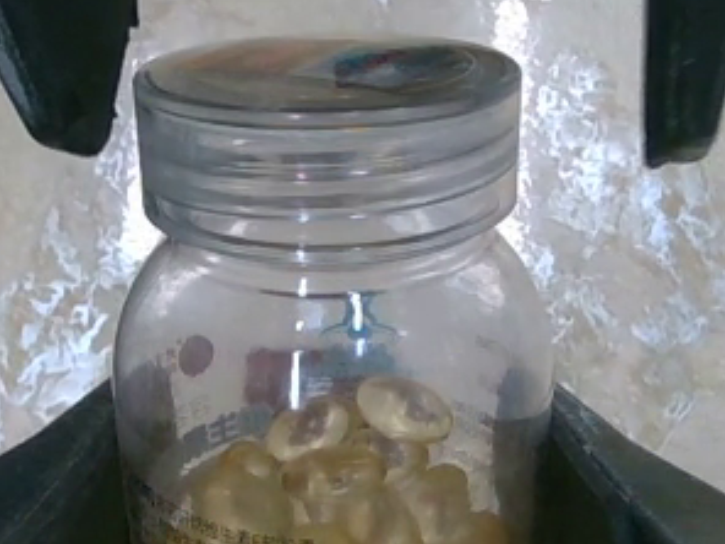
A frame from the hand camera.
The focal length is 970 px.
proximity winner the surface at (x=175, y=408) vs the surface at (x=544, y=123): the surface at (x=175, y=408)
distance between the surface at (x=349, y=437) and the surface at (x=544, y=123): 21.6 centimeters
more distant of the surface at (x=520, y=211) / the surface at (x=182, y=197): the surface at (x=520, y=211)
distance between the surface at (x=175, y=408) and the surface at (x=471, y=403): 3.1 centimeters
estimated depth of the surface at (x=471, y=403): 10.0 centimeters
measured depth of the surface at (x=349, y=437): 9.6 centimeters
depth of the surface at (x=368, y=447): 9.6 centimeters
